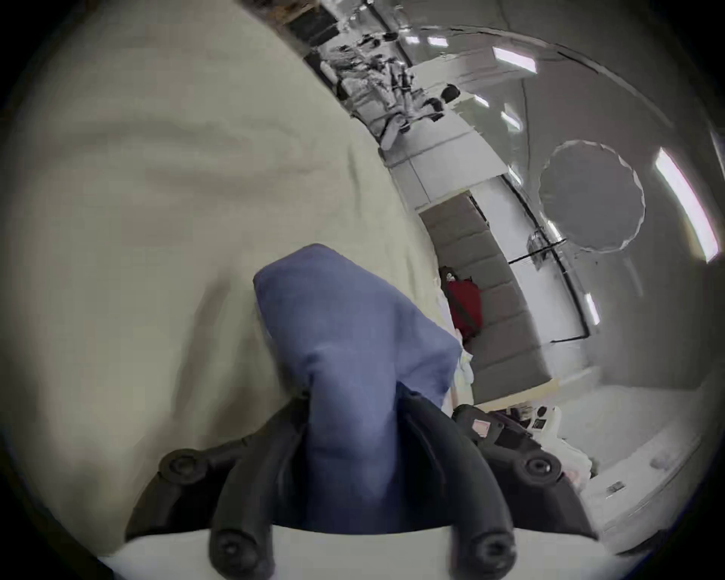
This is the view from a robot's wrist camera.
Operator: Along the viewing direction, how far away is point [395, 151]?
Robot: Roughly 296.2 cm.
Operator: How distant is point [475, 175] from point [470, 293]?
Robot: Roughly 230.1 cm.
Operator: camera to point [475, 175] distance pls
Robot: Roughly 226.6 cm.
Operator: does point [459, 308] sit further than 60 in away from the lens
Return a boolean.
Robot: False
